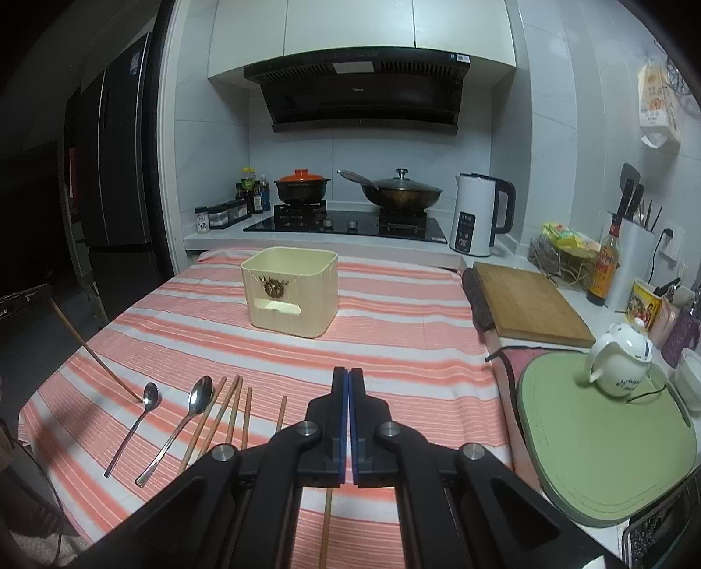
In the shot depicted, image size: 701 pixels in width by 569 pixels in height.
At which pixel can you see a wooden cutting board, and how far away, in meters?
(529,302), 0.446 meters

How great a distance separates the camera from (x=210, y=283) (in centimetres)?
68.2

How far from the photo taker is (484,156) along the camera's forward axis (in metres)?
1.04

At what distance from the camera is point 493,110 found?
35.03 inches

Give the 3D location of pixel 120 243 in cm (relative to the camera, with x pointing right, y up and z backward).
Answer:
(-113.5, 29.9, -97.5)

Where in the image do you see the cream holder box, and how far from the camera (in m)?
(292, 293), 0.451 m

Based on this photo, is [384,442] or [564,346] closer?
[384,442]

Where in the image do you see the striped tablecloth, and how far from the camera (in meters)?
(394, 333), 0.496 meters

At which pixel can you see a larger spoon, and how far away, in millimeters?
(202, 396), 328 millimeters

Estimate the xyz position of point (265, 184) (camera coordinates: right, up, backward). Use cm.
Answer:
(-42.6, 62.5, -128.5)

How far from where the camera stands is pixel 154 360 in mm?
406

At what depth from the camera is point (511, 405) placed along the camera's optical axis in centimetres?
26.5

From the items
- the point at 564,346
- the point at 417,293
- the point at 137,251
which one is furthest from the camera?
the point at 137,251

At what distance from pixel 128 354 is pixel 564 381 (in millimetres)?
753

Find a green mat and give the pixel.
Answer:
(604, 438)

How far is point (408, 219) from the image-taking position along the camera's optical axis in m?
0.97

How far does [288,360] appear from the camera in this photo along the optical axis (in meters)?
0.43

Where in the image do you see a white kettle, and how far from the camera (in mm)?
(477, 219), 682 mm

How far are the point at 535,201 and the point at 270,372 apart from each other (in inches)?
35.72

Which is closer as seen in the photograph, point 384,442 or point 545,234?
point 384,442

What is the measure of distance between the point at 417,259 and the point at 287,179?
24.94 inches

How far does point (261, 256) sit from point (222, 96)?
1.05m

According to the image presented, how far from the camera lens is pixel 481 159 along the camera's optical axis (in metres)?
1.05
